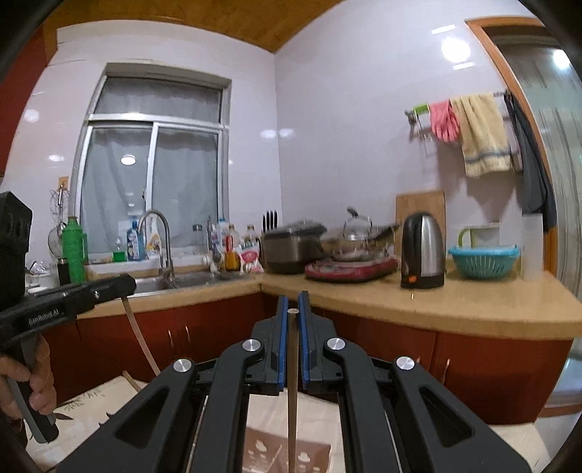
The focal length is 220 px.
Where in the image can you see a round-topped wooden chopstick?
(292, 382)

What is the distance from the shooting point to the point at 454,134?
0.641 metres

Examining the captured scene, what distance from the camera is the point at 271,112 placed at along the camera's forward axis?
168.7 centimetres

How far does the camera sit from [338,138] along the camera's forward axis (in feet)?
4.120

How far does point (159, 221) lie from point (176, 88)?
118.1cm

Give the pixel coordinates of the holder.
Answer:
(262, 446)

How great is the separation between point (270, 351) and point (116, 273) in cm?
133.4

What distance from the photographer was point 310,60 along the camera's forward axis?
4.418 feet

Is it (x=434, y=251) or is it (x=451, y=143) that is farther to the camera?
(x=451, y=143)

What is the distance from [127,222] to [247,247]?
2.535 feet

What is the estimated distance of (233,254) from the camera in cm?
124.2

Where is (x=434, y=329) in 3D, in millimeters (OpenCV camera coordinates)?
(309, 182, 392)

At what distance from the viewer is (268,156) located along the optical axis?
1670 mm

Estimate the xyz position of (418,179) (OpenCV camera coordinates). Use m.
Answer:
(0.595, -0.311, 0.908)

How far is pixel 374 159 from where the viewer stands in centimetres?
108.5

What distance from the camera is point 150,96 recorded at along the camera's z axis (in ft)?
3.966

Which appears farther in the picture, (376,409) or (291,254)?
(291,254)

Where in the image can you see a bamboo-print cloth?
(90, 400)

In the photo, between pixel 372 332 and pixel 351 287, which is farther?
pixel 351 287

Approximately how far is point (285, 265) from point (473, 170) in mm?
935
